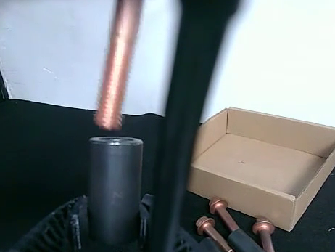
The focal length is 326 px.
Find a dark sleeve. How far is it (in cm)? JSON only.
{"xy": [115, 186], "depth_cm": 11.5}
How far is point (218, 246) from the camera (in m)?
0.28
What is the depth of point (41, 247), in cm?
9.8
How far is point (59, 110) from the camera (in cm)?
63.0
